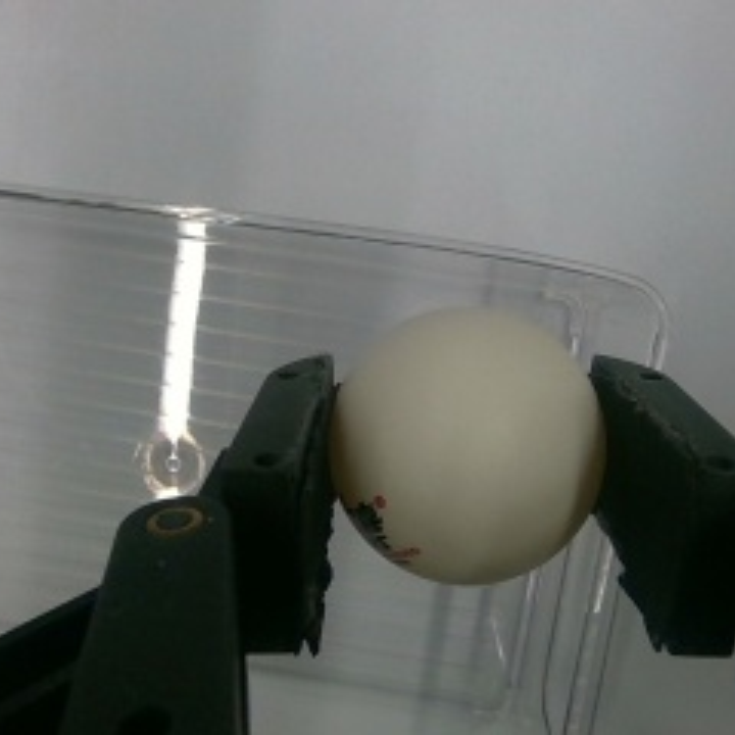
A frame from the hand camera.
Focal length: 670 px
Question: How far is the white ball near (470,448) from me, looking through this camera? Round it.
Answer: 7 centimeters.

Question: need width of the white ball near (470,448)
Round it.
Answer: 3 centimeters.

